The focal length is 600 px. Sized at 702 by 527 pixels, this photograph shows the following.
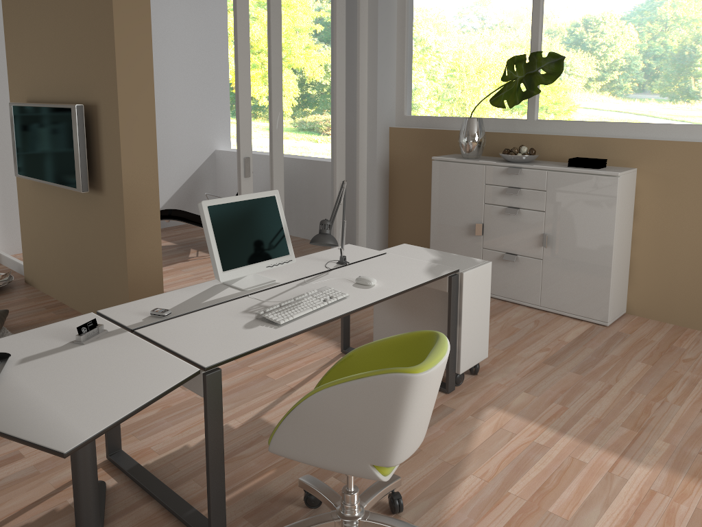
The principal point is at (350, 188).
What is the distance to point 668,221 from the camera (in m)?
4.25

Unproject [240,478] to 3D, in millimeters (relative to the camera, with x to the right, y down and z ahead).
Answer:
(-467, 1229, 2561)

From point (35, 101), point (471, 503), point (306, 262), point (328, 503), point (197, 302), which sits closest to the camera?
point (328, 503)

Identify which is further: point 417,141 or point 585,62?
point 417,141

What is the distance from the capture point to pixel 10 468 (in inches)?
103

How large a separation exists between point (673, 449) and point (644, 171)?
2.12 metres

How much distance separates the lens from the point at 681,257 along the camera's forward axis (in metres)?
4.22

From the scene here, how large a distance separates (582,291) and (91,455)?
3.43m

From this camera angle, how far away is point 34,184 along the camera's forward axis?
4.82m

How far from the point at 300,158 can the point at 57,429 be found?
3.60 metres

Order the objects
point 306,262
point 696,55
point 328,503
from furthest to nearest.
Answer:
1. point 696,55
2. point 306,262
3. point 328,503

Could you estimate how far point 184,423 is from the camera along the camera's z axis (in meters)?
2.99

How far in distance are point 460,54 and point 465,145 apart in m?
0.95

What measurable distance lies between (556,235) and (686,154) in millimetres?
1020

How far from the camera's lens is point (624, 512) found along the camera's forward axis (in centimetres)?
236

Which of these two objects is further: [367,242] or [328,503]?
[367,242]

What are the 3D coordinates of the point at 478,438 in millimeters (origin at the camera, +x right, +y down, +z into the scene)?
(605, 1184, 2869)

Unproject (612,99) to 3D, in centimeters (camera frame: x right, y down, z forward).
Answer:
(196, -67, 451)

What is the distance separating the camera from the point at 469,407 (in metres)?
3.14

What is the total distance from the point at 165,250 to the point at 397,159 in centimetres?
260

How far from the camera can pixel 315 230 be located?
5.35 metres

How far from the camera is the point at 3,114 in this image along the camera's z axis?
17.5 ft

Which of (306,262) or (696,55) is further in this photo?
(696,55)
